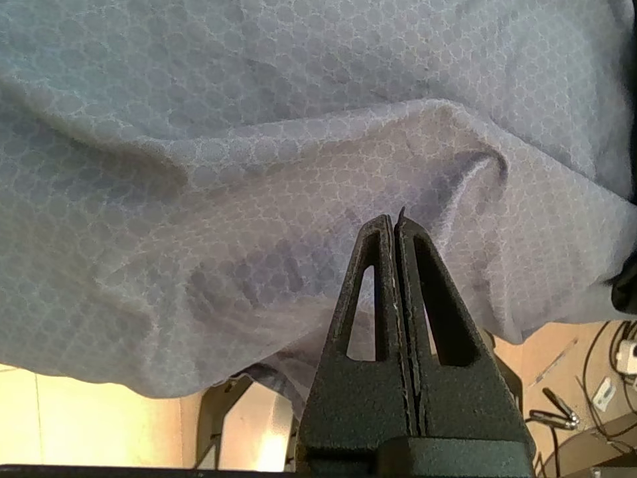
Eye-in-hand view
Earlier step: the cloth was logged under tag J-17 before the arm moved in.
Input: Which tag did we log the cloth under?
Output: The cloth was logged under tag J-17.
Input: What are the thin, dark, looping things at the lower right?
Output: Cables
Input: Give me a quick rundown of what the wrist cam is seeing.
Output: A large grey-blue cloth with a pebble-like pattern fills most of the view, with folds running across it. A black two-fingered gripper points up into the frame from the bottom with its tips together. Past the cloth's lower edge there's a tan surface, with cables and some small items at the lower right.
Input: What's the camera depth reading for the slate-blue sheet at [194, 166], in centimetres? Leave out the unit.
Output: 13.3
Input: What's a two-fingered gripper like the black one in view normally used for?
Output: It's used to grasp, hold and move objects.
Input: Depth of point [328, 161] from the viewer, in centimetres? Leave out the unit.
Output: 15.9
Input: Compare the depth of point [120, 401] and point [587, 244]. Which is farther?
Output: point [120, 401]
